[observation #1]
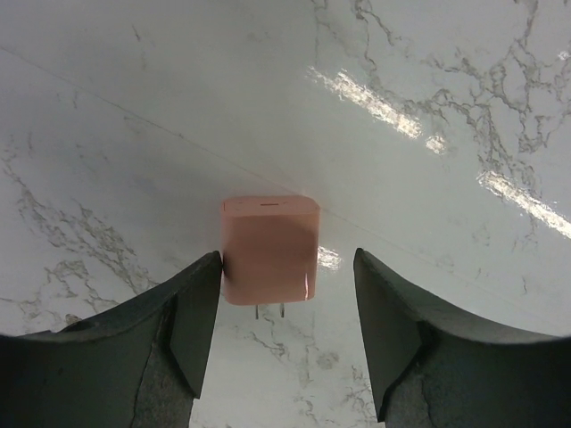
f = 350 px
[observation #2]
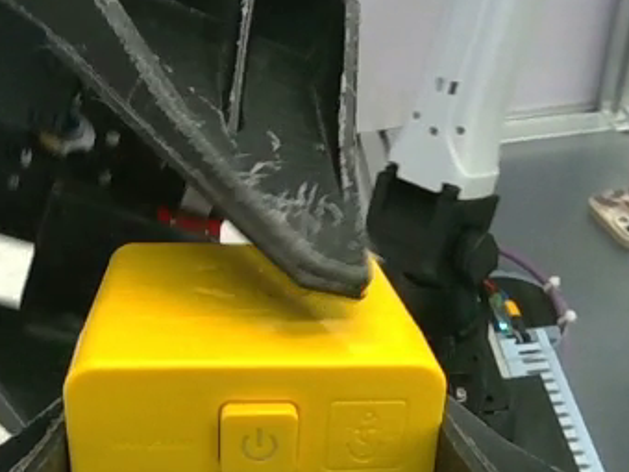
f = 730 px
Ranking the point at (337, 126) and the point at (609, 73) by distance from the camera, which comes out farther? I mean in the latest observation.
The point at (609, 73).
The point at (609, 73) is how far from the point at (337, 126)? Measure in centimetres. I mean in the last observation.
75.4 centimeters.
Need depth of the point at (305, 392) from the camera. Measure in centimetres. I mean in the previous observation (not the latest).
20.8 centimeters.
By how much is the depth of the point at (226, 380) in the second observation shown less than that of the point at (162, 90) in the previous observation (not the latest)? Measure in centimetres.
3.9 centimeters.
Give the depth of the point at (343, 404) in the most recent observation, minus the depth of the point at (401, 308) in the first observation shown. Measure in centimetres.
2.2 centimeters.
